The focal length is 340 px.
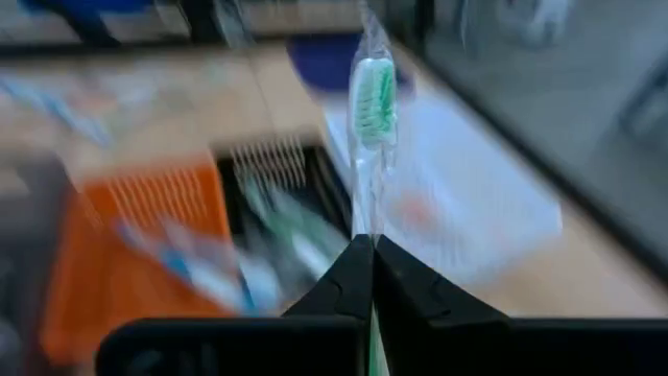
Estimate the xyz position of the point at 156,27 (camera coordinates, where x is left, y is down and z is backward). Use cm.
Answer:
(30.8, -27.6, -56.9)

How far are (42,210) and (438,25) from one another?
11.024 feet

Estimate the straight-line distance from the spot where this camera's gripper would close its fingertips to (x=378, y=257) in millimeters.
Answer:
23

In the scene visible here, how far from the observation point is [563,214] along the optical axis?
0.375 m

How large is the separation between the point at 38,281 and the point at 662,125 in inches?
124.62

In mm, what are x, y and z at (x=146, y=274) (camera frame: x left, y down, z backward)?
(159, 71, -280)

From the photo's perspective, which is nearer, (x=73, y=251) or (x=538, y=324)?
(x=538, y=324)

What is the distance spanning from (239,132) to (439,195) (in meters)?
0.258

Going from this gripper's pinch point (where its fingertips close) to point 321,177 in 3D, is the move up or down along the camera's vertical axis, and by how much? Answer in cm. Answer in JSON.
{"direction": "up", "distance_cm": 3.1}

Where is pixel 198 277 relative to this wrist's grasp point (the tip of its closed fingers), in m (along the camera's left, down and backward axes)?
(0.103, 0.041, -0.118)

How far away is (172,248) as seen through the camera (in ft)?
0.879

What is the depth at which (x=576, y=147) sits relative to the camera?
1.965 m

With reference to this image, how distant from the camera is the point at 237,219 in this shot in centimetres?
32.3

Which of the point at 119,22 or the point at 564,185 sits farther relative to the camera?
the point at 119,22

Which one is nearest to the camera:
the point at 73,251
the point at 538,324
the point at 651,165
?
the point at 538,324

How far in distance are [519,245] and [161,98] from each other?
48.3 centimetres

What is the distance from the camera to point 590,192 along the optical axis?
386 millimetres

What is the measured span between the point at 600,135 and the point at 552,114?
0.301m

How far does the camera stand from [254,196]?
34.0 centimetres

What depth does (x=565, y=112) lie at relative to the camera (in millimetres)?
2236

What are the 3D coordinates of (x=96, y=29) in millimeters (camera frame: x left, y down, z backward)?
(367, -244, -509)

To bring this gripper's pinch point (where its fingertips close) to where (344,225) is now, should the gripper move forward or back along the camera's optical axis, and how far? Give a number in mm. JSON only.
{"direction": "forward", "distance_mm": 215}

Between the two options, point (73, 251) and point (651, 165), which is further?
point (651, 165)

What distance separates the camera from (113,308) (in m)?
0.258

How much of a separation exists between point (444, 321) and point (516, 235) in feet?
1.113

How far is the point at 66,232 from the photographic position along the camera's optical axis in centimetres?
24.1

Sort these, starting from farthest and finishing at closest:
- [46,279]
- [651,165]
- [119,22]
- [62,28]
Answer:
[651,165] → [119,22] → [62,28] → [46,279]
